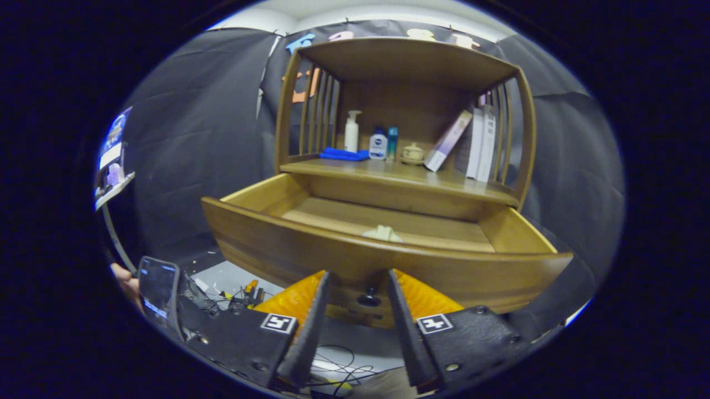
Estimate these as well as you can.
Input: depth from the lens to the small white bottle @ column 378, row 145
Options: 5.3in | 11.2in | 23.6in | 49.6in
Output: 23.6in
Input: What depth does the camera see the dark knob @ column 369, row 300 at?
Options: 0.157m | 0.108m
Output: 0.157m
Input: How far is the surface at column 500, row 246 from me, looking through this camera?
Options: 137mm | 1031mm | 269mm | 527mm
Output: 269mm
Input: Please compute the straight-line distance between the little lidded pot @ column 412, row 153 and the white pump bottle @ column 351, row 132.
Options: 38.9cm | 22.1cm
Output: 22.1cm
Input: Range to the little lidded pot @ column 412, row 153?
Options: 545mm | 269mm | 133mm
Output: 545mm
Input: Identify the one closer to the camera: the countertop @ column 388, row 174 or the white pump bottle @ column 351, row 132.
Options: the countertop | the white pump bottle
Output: the countertop
